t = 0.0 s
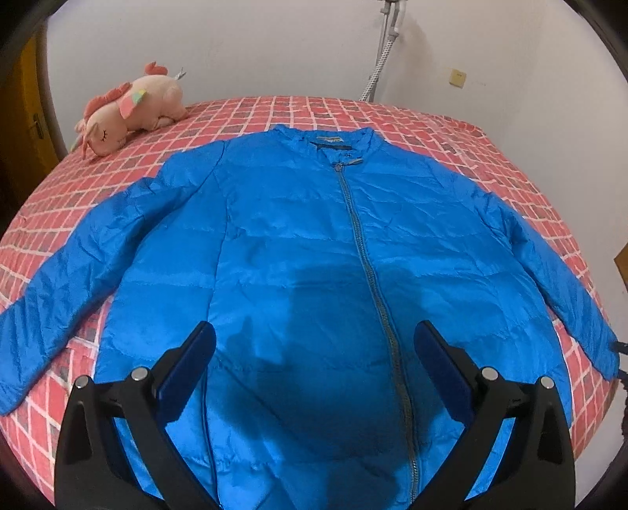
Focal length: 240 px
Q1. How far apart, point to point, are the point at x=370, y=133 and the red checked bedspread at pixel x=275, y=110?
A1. 26.4 cm.

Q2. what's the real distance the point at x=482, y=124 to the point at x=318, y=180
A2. 134.7 cm.

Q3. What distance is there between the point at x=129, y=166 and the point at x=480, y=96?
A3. 150.2 cm.

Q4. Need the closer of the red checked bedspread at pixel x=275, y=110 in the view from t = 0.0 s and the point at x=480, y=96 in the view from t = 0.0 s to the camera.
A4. The red checked bedspread at pixel x=275, y=110 in the view from t = 0.0 s.

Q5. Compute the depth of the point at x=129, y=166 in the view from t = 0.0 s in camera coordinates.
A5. 32.4 cm.

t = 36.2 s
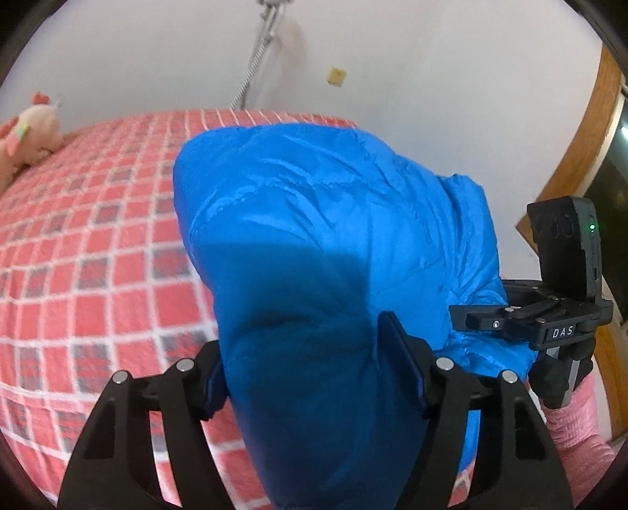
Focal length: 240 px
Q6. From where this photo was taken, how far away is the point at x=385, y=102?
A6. 120.1 cm.

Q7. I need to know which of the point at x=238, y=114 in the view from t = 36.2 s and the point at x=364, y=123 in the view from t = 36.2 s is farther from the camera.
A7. The point at x=364, y=123 in the view from t = 36.2 s.

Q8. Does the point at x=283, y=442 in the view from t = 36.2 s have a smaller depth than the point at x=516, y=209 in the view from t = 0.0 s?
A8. Yes.

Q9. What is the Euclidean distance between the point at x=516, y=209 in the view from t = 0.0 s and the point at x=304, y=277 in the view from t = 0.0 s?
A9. 44.4 cm.

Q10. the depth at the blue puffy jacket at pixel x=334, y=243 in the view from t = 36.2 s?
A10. 11.8 cm.

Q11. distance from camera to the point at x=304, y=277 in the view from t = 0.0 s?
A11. 18.8 cm.

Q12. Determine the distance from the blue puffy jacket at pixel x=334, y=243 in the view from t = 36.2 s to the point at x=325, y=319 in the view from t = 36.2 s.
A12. 3.8 cm.

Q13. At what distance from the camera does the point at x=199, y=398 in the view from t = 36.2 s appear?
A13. 6.2 cm.

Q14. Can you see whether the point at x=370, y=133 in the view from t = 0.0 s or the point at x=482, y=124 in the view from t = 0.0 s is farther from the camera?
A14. The point at x=482, y=124 in the view from t = 0.0 s.

